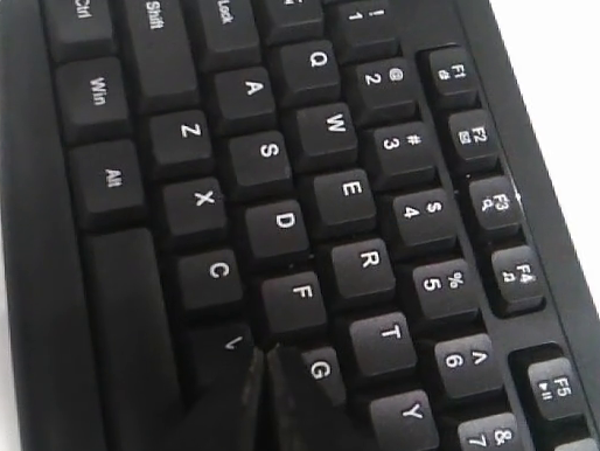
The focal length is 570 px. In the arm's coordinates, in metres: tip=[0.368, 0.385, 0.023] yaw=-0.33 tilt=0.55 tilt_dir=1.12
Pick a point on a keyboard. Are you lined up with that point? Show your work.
Keyboard: at (236, 175)
Spot straight below the gripper: (257, 413)
Error right in the image ~ -0.006 m
Error up in the image ~ 0.059 m
Image right, in the arm's axes = (cos(yaw), sin(yaw)) = (cos(-0.33), sin(-0.33)) = (0.946, -0.324)
Image up, in the arm's axes = (-sin(yaw), cos(yaw)) = (0.324, 0.946)
Move = error right * image right + error up * image up = -0.006 * (0.946, -0.324) + 0.059 * (0.324, 0.946) = (0.013, 0.058) m
Target = tip + move = (0.368, 0.385) + (0.013, 0.058) = (0.381, 0.443) m
Distance to move = sqrt(0.013**2 + 0.058**2) = 0.059 m
Lined up (within 0.02 m)? 0.059 >= 0.02, so no
